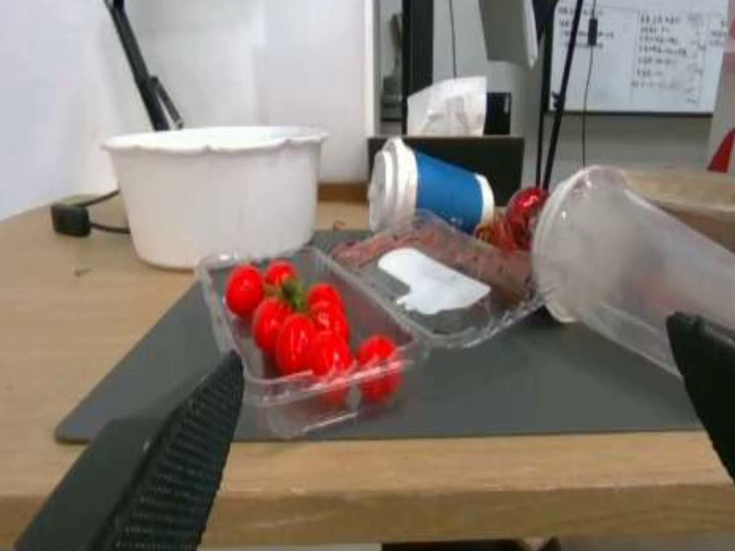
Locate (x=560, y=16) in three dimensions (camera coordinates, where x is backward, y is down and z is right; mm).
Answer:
(-2446, -947, 948)

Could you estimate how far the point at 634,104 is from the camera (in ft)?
8.318

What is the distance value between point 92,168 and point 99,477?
894 mm

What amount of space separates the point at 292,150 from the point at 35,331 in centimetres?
23.6

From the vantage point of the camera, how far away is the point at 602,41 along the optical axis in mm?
2473

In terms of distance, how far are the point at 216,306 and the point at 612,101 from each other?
268.6cm

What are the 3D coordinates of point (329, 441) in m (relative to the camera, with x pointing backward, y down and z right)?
(-0.251, 0.062, -0.017)

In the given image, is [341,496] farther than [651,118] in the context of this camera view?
No

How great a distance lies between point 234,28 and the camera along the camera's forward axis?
31.89 inches

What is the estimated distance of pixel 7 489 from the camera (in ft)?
0.748

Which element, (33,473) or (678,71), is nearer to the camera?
(33,473)

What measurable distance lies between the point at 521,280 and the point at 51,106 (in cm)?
81.4

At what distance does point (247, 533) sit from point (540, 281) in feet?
0.725

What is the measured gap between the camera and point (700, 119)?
9.227 ft

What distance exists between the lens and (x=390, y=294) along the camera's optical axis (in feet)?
1.208

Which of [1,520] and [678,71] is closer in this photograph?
[1,520]

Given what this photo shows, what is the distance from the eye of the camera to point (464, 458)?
235 mm

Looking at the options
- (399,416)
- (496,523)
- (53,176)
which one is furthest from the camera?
(53,176)

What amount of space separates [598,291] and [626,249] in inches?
1.02

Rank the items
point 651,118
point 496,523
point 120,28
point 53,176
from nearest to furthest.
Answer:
point 496,523
point 120,28
point 53,176
point 651,118

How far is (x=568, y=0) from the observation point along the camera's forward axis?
2427 millimetres

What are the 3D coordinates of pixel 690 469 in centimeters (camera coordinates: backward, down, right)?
(-21.8, 6.7, 14.8)

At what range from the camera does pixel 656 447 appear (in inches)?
9.20
